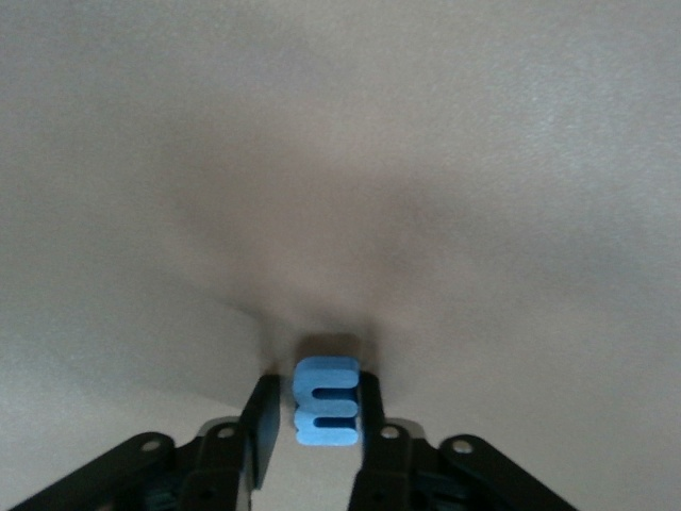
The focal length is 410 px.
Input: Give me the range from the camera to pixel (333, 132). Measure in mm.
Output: 117 millimetres.
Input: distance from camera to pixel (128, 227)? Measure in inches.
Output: 5.1 inches.
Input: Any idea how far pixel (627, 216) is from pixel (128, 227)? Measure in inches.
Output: 6.1 inches.
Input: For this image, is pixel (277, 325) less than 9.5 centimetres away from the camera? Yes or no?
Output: No.
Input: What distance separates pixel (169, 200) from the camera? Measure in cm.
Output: 12.6 centimetres.
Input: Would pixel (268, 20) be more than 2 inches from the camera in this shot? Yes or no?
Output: Yes.
